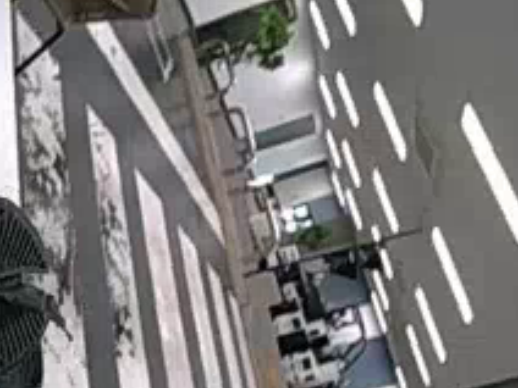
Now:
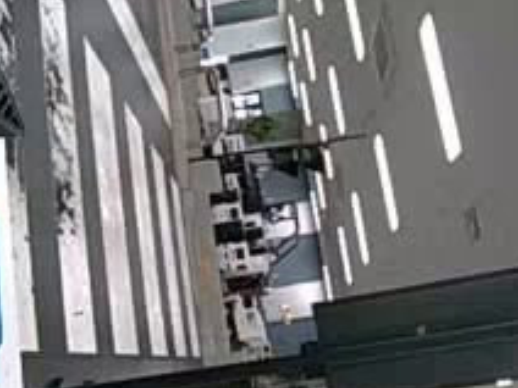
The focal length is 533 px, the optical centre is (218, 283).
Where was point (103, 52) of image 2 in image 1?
[155, 181]
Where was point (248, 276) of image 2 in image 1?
[318, 387]
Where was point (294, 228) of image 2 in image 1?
[359, 332]
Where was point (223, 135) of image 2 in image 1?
[277, 248]
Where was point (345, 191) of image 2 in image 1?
[408, 288]
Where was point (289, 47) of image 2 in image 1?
[330, 160]
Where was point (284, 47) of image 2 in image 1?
[326, 160]
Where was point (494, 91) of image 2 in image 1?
out of view
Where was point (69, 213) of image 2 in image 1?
[128, 335]
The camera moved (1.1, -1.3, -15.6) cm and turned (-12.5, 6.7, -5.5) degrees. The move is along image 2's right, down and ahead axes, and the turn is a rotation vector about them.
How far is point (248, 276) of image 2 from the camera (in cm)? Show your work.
Same point in image 1: (318, 387)
Lens distortion: small
With the camera's turn undone = (318, 387) rotated by (12.5, -6.7, 5.5) degrees = (249, 275)
Parallax in x = 249 - 248 = 1 px, too small to triangulate
Depth by eye ≈ 807.2 cm
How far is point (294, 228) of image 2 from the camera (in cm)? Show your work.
Same point in image 1: (359, 332)
Lens distortion: small
With the camera's turn undone = (359, 332) rotated by (12.5, -6.7, 5.5) degrees = (294, 226)
Parallax in y = 226 - 228 = -2 px, too small to triangulate
Depth by eye ≈ 802.3 cm
